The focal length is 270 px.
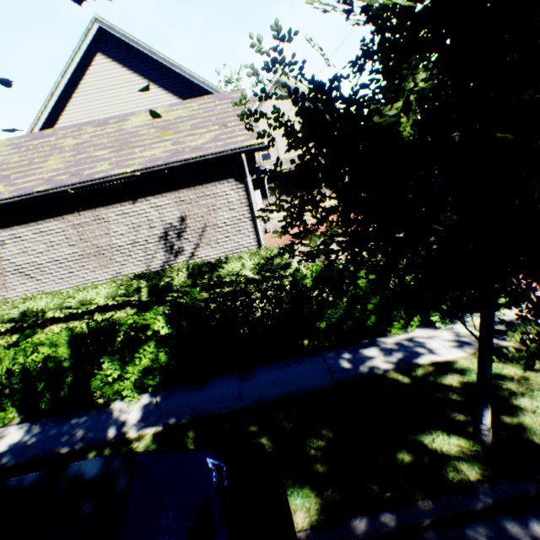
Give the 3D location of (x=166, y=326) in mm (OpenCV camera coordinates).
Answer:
(-1926, 1061, 5031)

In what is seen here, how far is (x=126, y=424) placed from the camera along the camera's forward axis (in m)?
5.00

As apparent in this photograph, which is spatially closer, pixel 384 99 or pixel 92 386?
pixel 384 99

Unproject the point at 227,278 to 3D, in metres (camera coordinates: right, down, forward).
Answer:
(-1.30, 0.27, 8.27)

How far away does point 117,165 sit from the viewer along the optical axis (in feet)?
26.3

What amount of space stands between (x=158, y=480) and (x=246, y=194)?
295 inches

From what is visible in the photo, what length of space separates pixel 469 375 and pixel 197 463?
436cm

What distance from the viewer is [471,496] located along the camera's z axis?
2891 millimetres

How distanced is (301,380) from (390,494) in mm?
2266

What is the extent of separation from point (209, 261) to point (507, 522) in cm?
771

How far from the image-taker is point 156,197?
27.2 feet

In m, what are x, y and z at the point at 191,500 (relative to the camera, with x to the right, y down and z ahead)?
(-0.64, 1.88, 2.21)

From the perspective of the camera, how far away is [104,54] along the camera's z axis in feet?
43.7

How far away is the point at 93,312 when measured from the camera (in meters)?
8.60

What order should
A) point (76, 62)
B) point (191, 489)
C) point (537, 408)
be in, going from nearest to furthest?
point (191, 489)
point (537, 408)
point (76, 62)

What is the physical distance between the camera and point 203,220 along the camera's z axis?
8.60m

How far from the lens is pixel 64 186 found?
25.6ft

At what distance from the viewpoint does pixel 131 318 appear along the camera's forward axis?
5.66 m

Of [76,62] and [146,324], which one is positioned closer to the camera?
[146,324]

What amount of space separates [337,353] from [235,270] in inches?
160

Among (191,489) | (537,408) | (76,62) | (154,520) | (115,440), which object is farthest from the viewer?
(76,62)

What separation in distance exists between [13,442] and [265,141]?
2458 centimetres

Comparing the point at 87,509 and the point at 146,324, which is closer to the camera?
the point at 87,509
